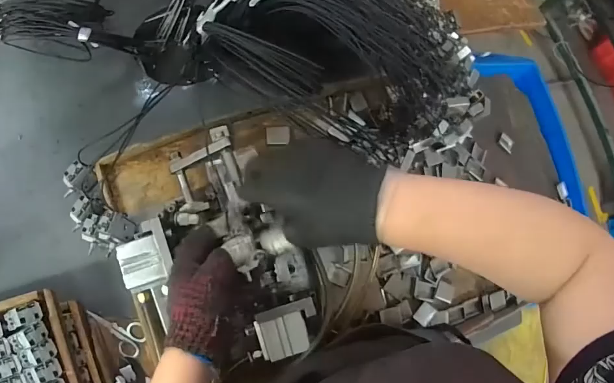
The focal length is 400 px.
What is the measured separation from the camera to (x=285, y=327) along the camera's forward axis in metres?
0.463

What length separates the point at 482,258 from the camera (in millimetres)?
298

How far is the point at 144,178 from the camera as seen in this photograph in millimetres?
542

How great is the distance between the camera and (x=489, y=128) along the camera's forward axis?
70.1 centimetres

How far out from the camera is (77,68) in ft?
1.839

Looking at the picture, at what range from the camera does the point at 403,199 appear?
0.988 ft

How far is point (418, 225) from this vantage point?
296mm

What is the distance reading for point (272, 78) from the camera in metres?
0.474

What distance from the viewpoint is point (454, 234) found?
298 mm
